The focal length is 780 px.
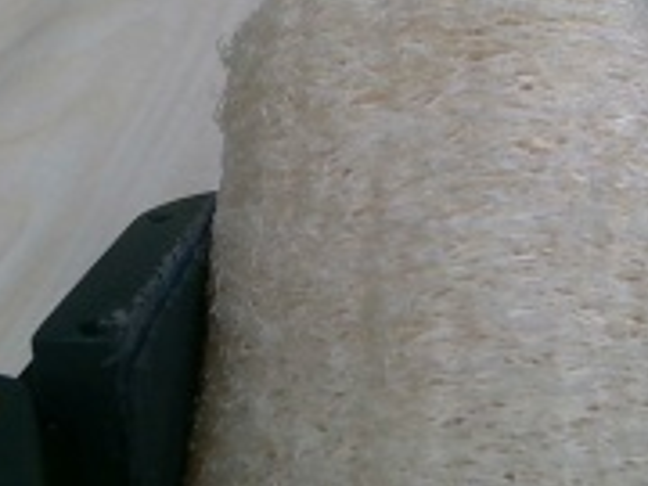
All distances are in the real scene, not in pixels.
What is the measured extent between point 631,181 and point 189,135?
0.398ft

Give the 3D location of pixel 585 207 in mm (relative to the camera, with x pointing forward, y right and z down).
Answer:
(63, 22, -3)

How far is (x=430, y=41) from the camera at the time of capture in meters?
0.07

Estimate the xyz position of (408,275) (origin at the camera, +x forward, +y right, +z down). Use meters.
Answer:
(0.062, 0.007, 0.003)

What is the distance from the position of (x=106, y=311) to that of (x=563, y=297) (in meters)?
0.04

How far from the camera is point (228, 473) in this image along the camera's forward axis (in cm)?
6.6

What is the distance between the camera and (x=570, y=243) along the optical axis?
0.201ft

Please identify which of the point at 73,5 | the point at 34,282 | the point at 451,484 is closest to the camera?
the point at 451,484

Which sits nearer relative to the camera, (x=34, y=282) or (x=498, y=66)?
(x=498, y=66)

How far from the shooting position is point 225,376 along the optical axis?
0.07m

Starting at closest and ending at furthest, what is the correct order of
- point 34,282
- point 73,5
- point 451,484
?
point 451,484 < point 34,282 < point 73,5

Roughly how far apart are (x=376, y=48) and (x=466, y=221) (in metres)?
0.02

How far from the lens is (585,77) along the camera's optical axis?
0.07 meters

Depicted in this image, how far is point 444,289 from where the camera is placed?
0.06 m

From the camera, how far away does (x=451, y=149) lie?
0.07 m

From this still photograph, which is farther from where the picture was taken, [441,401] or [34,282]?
[34,282]

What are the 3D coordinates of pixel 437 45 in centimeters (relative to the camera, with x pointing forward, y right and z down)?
(6.7, 1.0, -1.7)

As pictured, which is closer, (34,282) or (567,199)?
(567,199)

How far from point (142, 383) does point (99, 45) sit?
0.13 m

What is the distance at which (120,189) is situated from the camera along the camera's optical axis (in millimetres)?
166

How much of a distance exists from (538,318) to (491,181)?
0.01m

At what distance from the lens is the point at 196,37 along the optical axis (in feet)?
0.60
